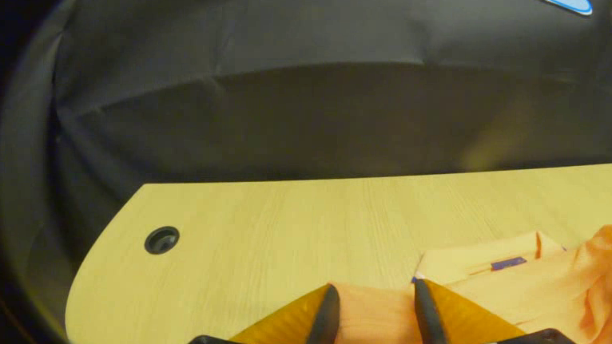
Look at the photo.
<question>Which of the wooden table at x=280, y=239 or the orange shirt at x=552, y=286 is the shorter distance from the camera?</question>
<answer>The orange shirt.</answer>
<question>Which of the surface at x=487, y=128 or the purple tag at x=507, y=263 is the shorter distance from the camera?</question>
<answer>The purple tag at x=507, y=263.</answer>
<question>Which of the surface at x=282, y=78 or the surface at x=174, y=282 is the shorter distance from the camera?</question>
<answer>The surface at x=174, y=282.</answer>
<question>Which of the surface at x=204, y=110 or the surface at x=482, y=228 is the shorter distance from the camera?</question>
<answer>The surface at x=482, y=228.</answer>
